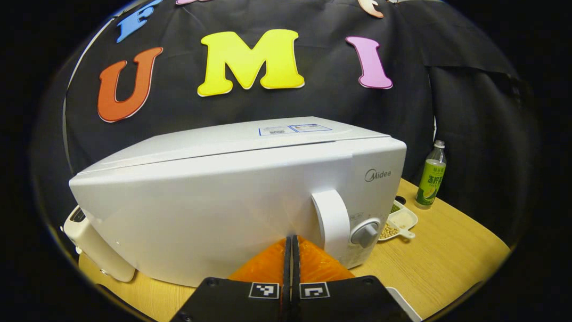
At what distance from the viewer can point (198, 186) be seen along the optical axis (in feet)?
0.33

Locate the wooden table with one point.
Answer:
[434,258]

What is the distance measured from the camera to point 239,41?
16.12 inches

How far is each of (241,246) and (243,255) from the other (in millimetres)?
16

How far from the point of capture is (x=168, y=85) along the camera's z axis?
0.38 meters

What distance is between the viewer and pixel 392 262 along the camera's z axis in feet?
0.67

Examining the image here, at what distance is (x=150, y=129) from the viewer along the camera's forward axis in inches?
15.52

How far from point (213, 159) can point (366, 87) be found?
0.63 m

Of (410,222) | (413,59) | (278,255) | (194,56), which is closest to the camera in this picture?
(278,255)

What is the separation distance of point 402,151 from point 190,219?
0.19 meters

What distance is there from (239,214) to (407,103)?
0.75 meters

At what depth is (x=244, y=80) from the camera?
45.5cm

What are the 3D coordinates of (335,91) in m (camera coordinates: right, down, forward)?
(0.167, -0.274, 0.526)

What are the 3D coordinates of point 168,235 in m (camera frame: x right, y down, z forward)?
(-0.106, 0.074, 0.111)

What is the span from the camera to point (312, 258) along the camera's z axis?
9.7cm

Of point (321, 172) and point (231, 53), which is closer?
point (321, 172)

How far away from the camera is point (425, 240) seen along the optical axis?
0.23 meters

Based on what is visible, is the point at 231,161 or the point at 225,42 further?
the point at 225,42
